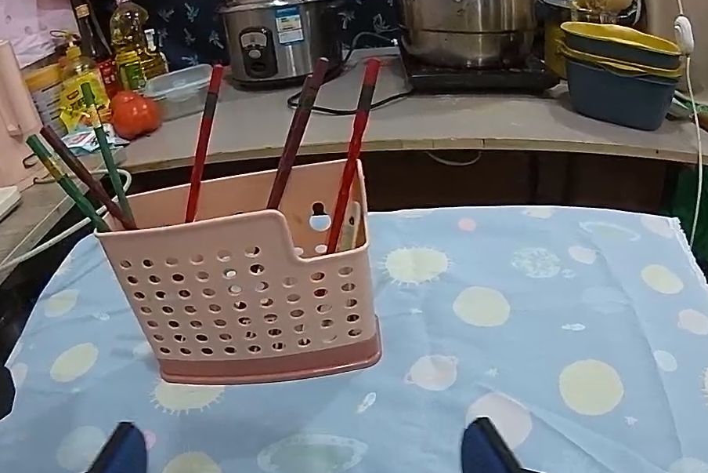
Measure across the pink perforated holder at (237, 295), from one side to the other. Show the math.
Actual size ≈ 15.9 cm
Edges: (224, 178), (255, 382)
Size in pixels = √((255 - 224)² + (382 - 178)²) = 206 px
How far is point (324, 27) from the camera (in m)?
0.87
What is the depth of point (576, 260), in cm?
42.8
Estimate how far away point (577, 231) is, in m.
0.46
